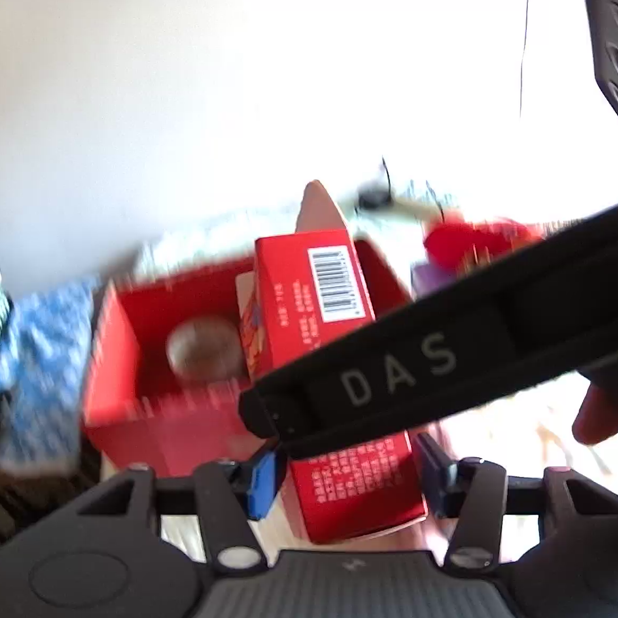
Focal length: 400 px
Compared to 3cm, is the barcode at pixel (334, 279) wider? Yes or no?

No.

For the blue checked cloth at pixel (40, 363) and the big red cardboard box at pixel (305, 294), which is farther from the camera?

The blue checked cloth.

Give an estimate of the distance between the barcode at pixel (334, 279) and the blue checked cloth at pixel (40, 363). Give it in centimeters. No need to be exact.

~58cm.

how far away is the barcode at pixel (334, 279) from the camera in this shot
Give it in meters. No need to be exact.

~0.16m.

